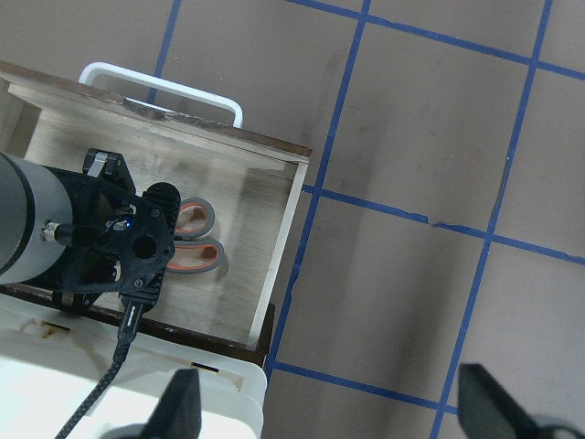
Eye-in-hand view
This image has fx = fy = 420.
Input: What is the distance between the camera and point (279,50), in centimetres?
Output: roughly 55.7 cm
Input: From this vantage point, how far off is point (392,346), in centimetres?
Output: roughly 56.3 cm
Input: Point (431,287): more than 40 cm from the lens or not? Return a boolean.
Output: true
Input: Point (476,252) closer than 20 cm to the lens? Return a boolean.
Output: false
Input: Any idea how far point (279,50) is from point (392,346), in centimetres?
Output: roughly 42.0 cm
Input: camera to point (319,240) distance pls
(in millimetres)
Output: roughly 561 mm
